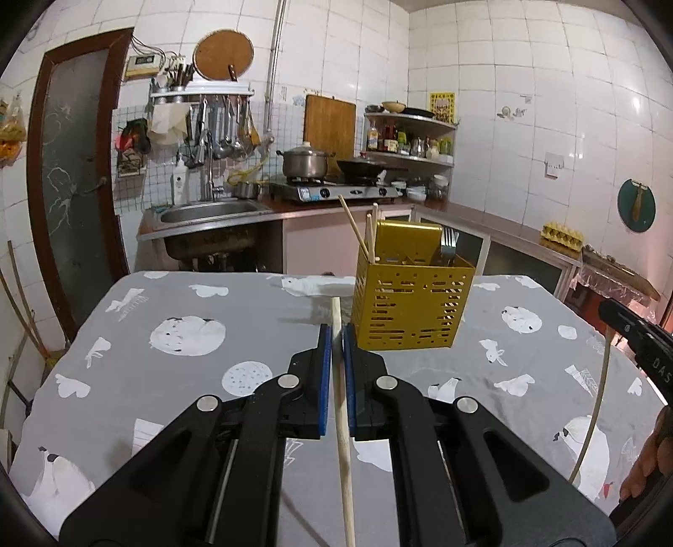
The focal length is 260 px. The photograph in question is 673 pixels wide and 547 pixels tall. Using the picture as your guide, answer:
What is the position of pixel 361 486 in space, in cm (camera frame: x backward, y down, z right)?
(-16.9, 19.3, 2.2)

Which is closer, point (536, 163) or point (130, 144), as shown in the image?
point (130, 144)

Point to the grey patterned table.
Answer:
[189,370]

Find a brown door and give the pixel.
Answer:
(72, 189)

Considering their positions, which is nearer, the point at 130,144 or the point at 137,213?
the point at 130,144

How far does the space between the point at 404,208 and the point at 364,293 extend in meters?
1.364

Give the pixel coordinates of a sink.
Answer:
[206, 215]

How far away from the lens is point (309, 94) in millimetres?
1471

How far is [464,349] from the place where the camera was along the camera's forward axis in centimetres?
35.2

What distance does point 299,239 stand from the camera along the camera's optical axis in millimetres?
1214

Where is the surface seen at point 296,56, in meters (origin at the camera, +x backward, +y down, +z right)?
(-1.290, -1.404, -0.265)

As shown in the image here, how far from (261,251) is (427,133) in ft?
5.315

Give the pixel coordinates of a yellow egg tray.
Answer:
(562, 236)

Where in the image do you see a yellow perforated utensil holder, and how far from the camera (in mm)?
[408,307], 328 mm

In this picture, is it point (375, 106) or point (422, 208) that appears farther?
point (375, 106)

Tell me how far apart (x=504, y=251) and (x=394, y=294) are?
1236mm

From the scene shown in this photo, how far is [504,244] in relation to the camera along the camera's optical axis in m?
1.171

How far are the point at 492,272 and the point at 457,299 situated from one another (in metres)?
1.211

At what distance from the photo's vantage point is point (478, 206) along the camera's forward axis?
1778mm

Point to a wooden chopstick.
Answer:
(343, 421)

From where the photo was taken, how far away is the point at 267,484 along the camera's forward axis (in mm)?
36

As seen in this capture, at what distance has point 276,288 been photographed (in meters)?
0.475

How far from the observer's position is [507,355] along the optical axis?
0.332 m
